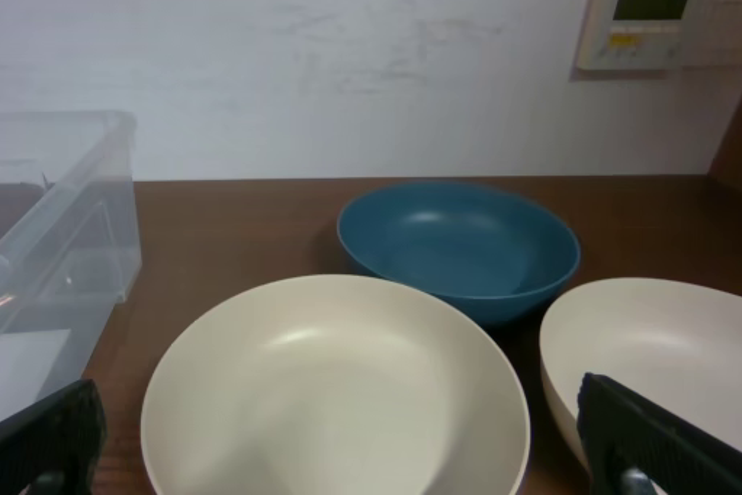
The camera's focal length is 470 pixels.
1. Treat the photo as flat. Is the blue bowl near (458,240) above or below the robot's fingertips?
above
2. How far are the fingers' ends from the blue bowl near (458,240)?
roughly 40.6 cm
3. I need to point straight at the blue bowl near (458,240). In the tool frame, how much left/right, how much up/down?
right by 12.8 cm, down by 13.5 cm
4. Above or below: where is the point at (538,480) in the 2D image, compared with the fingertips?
below
